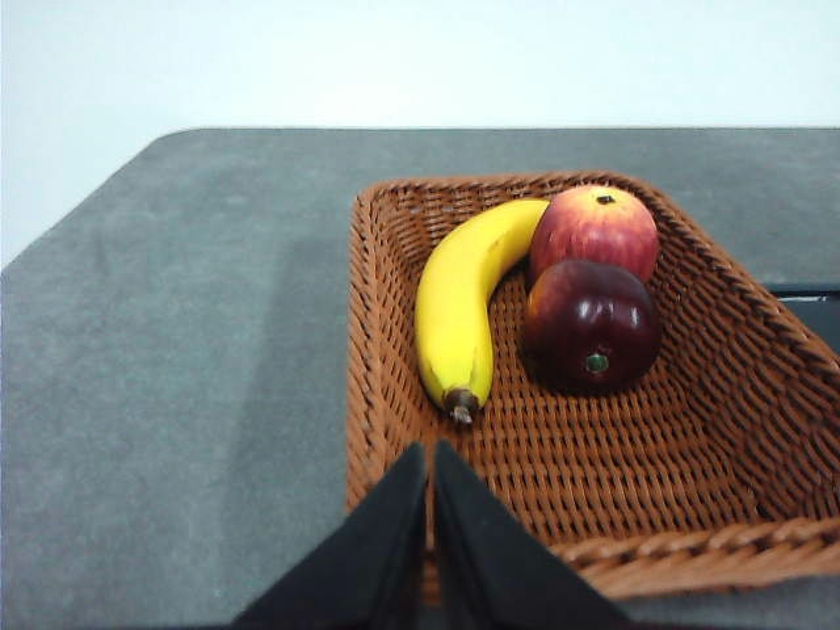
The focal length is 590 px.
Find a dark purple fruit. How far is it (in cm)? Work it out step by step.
Position in the image: (593, 331)
Edge pixels: (524, 325), (660, 325)
Size in the image = 660 - 524 = 136 px
Real size ≈ 6.3 cm
Depth = focal length * real size / size in the image = 590 * 6.3 / 136 = 27.3 cm
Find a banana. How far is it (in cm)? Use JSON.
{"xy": [467, 263], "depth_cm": 32.7}
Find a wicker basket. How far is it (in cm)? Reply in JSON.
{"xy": [692, 479], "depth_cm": 25.6}
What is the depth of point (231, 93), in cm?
66.6
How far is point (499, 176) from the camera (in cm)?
40.6
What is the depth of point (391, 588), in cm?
8.2
